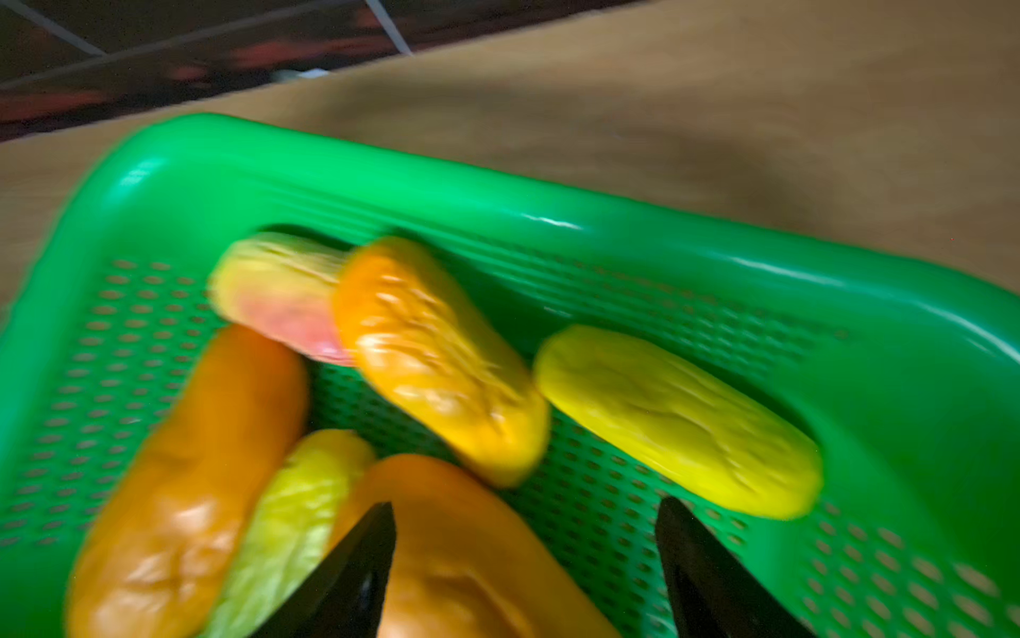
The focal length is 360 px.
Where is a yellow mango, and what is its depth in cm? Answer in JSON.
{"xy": [643, 397], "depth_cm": 14.0}
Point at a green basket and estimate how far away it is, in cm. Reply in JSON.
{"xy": [873, 344], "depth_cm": 11.2}
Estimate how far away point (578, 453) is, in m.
0.184
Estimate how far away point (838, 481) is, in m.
0.139
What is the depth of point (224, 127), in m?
0.156
